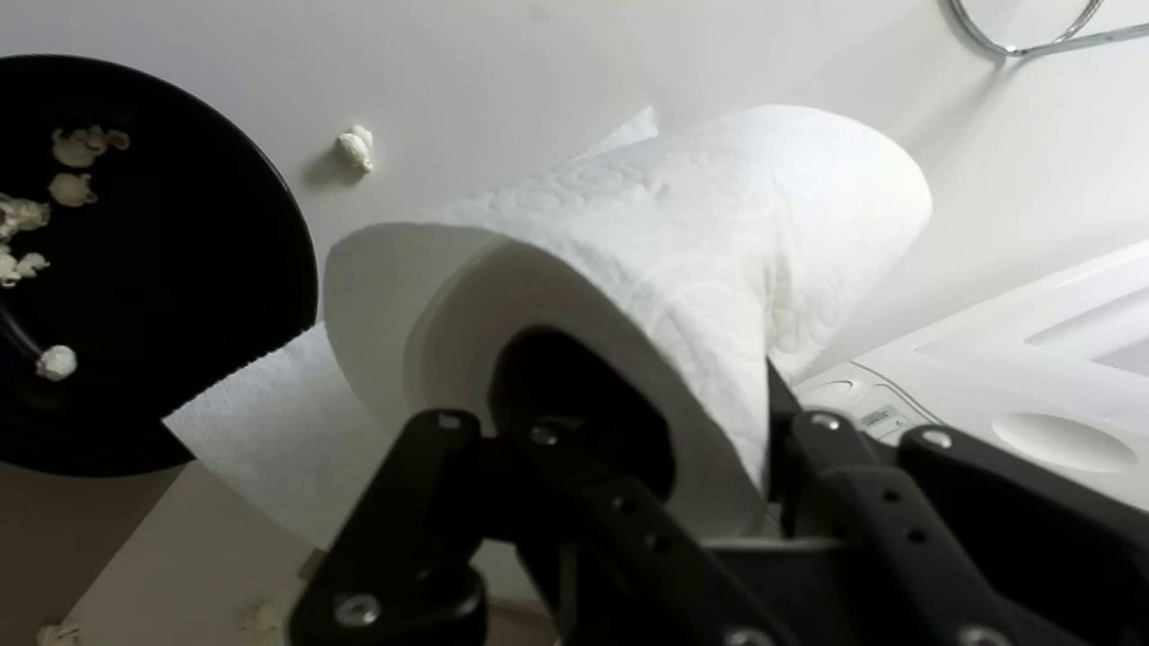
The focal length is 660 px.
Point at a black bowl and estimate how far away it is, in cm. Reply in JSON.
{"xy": [173, 292], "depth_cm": 33.3}
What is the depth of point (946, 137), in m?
0.414
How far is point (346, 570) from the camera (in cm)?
8.8
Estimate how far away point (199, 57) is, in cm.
31.8
